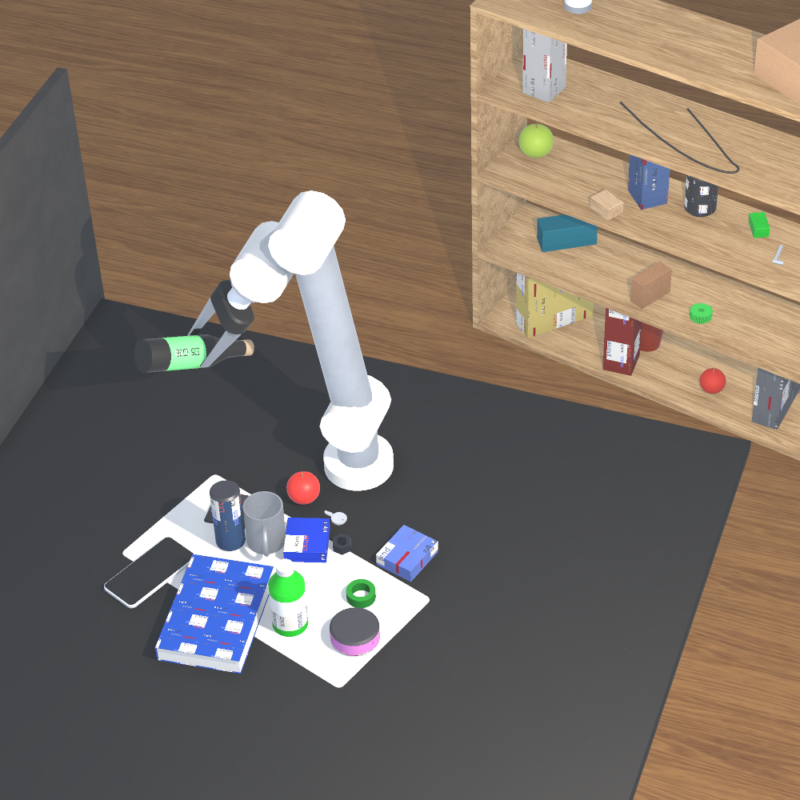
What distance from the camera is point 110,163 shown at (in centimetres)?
574.6

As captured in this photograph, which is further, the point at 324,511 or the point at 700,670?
the point at 700,670

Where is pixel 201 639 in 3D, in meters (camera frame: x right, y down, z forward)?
(-0.336, 0.405, 3.630)

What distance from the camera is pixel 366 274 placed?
5.382m

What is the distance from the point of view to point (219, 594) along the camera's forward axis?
12.144 ft

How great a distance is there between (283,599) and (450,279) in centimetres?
189.2

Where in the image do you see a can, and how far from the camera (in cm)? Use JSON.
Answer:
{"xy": [354, 631], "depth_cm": 363.1}

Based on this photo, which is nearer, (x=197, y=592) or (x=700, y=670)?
(x=197, y=592)

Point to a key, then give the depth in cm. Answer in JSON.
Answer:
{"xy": [337, 518], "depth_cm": 386.7}

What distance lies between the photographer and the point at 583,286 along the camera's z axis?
4955mm

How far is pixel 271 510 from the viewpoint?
3.829m

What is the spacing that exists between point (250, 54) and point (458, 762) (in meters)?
3.100

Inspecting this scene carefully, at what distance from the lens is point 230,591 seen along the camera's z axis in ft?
12.159

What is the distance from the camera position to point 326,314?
12.055ft

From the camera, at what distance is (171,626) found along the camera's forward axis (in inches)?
143.84

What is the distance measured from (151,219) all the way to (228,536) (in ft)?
6.383

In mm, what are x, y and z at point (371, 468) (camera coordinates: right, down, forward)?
(-52, 125, 3911)

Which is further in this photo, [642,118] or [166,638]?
[642,118]

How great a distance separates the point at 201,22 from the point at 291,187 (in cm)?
83.5
